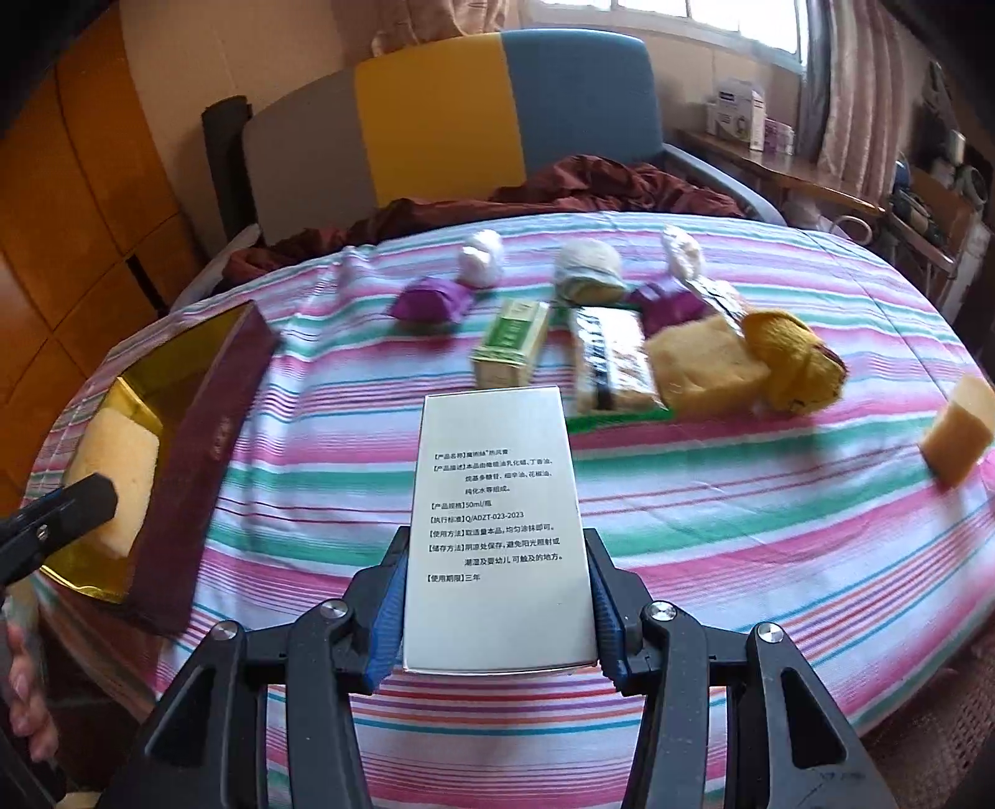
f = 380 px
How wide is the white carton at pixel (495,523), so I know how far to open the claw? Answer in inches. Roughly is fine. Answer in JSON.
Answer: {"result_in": 2}
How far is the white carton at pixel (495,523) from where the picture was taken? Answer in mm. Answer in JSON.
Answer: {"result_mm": 107}
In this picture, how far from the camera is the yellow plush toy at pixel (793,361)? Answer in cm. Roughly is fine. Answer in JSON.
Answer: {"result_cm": 18}
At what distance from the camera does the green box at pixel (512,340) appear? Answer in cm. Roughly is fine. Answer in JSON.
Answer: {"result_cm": 23}
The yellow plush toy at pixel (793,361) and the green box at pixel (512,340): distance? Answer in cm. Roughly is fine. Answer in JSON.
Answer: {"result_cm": 18}
